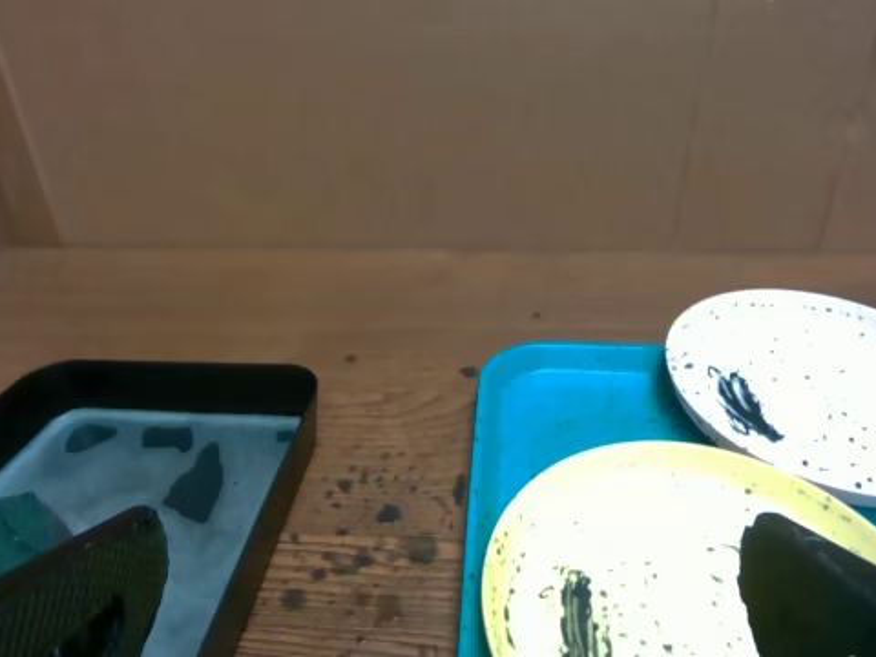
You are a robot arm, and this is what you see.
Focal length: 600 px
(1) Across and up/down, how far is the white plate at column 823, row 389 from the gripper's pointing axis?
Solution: 9.2 inches right; 4.9 inches down
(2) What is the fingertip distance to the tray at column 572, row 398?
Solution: 11.8 inches
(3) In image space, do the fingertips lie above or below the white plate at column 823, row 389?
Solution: below
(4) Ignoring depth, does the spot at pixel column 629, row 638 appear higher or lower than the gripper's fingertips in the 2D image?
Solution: lower
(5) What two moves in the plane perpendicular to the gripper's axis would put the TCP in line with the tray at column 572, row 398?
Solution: 3.0 inches right; 5.4 inches down
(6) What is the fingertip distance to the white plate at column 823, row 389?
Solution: 14.2 inches
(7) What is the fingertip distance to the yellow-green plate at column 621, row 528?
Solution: 8.7 inches
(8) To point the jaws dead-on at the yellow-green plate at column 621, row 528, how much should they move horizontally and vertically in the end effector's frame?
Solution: 3.3 inches right; 5.6 inches down
